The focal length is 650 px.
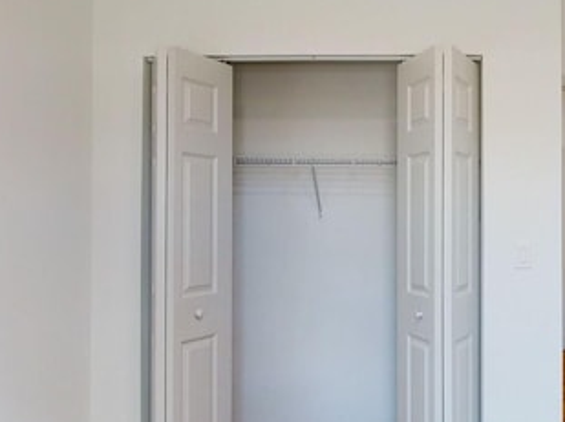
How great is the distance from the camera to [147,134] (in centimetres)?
312

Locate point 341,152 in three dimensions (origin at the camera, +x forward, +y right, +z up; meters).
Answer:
(3.68, 0.34, 0.33)

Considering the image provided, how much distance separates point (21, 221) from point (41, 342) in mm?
487

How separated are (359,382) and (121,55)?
2104mm

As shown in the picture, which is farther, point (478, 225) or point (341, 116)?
point (341, 116)

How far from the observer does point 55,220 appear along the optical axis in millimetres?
2844

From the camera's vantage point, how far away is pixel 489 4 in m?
2.86

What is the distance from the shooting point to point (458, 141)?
2.67 m

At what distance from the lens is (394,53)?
296cm

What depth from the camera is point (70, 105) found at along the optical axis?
2961mm

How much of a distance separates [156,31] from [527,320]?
213cm

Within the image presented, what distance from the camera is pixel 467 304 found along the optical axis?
2.78 meters

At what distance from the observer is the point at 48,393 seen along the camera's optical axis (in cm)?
279

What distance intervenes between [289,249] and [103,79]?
4.35 ft

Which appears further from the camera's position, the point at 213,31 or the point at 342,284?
the point at 342,284

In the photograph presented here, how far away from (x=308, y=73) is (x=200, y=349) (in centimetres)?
165

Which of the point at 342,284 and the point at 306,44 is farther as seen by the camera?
the point at 342,284

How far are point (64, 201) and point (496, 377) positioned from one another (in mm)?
2002

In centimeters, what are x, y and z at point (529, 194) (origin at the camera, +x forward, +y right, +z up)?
(280, 110, 7)

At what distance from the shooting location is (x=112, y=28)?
10.3 feet

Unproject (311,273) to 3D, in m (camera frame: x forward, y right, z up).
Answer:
(3.75, 0.18, -0.35)
